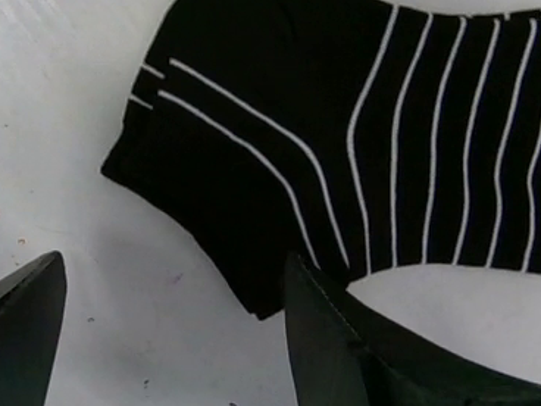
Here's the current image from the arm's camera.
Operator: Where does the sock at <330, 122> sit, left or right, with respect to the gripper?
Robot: right
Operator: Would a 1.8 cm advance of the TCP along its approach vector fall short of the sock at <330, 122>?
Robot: yes
